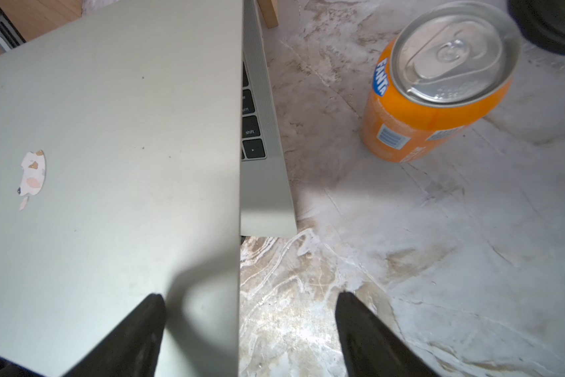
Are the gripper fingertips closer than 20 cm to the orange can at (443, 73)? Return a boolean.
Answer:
True
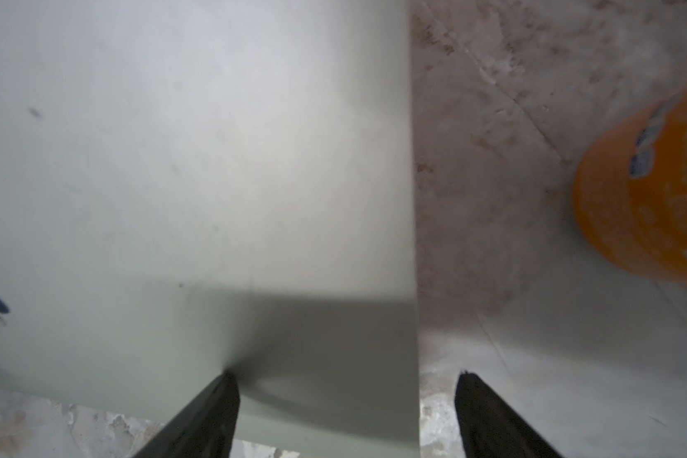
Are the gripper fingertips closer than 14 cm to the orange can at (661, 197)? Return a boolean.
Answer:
True
